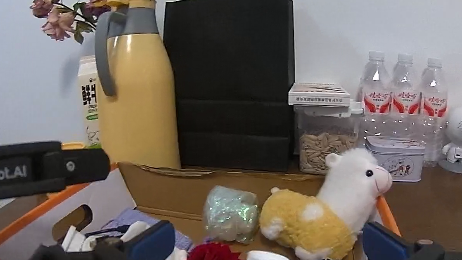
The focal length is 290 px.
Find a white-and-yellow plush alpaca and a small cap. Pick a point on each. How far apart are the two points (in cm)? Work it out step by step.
White-and-yellow plush alpaca: pixel (322, 226), depth ≈ 24.3 cm
Small cap: pixel (373, 54), depth ≈ 52.1 cm
Offset across the image ≈ 30.6 cm
Depth offset = 52.1 - 24.3 = 27.8 cm
Distance = sqrt(offset across the image^2 + depth offset^2) = sqrt(30.6^2 + 27.8^2) = 41.3 cm
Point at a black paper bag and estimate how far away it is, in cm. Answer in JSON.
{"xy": [229, 47], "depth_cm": 49.0}
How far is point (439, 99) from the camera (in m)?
0.496
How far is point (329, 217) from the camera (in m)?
0.246
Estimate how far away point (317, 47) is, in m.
0.565
